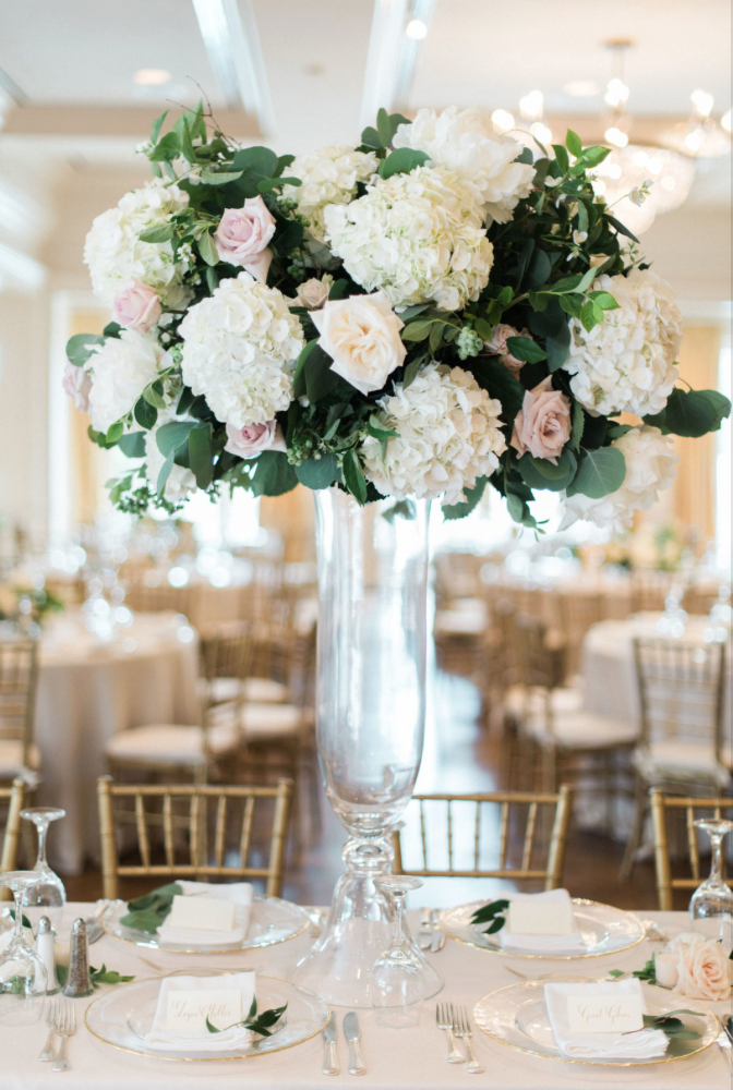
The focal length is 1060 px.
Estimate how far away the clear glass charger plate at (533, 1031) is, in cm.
147.6
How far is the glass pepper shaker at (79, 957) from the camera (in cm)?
153.1
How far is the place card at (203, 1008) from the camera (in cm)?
143.7
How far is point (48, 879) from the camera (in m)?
1.650
